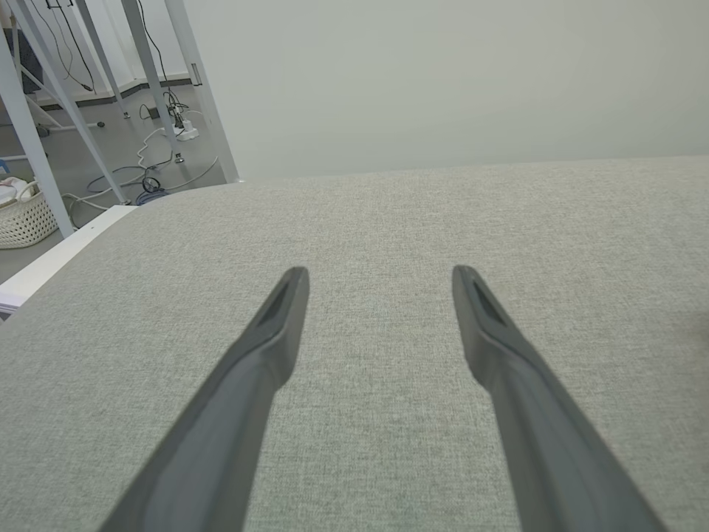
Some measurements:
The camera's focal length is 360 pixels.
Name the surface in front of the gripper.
A grey, fabric-like surface.

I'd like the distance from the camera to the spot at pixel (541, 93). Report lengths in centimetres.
56.1 cm

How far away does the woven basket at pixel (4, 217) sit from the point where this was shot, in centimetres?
106.9 cm

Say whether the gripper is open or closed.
The gripper is open.

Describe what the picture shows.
Two dark grey gripper fingers reach over an empty grey fabric-like surface with a pale panel behind it, while metal legs, cables and a white basket are visible on the floor at the upper left.

